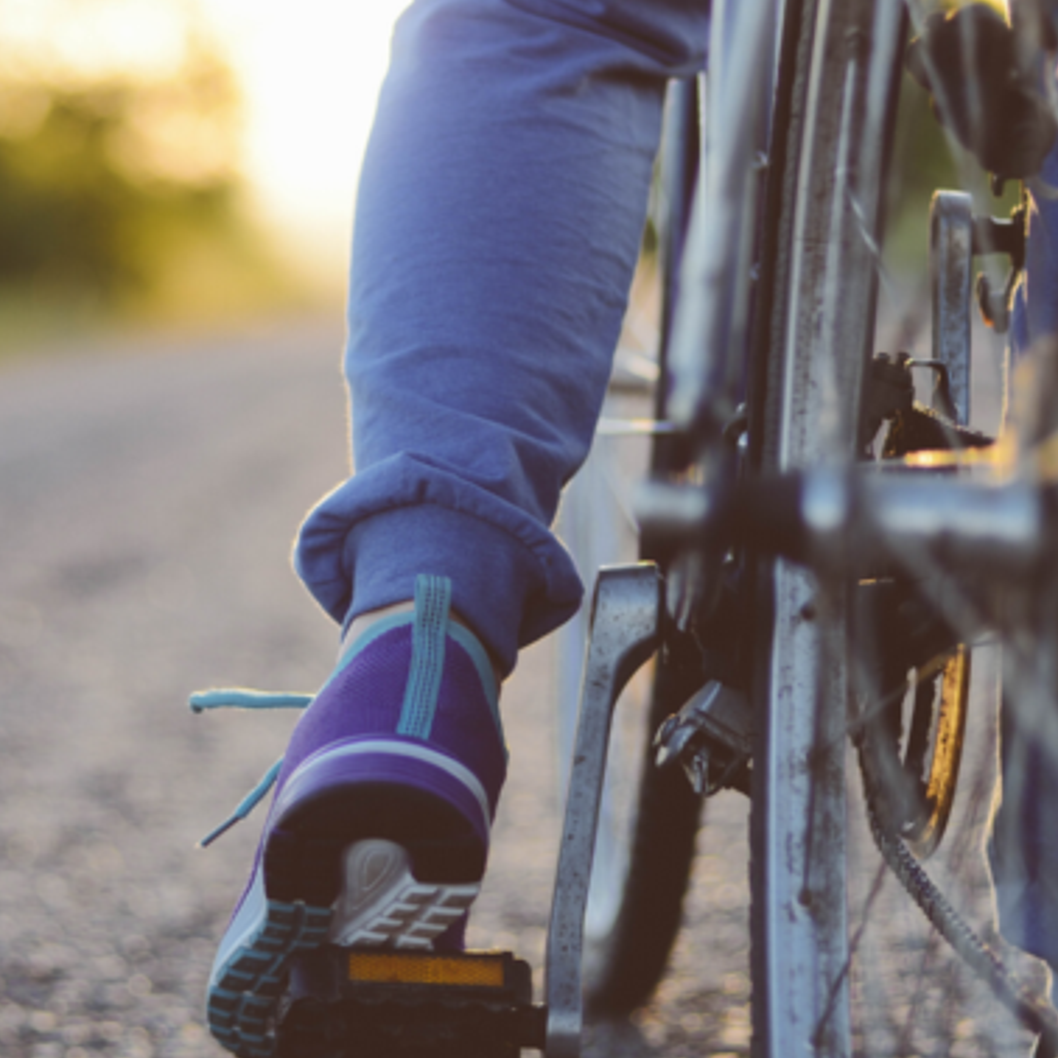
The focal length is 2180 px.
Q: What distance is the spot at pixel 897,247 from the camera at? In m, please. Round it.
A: about 0.75 m
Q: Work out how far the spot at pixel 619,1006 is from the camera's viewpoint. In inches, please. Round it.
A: about 40 in
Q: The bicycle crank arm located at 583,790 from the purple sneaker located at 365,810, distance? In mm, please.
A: about 97 mm
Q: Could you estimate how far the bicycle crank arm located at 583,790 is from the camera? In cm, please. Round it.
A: about 76 cm
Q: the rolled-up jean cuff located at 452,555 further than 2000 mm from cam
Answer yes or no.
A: no
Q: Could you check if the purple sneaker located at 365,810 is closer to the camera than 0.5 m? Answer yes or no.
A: no
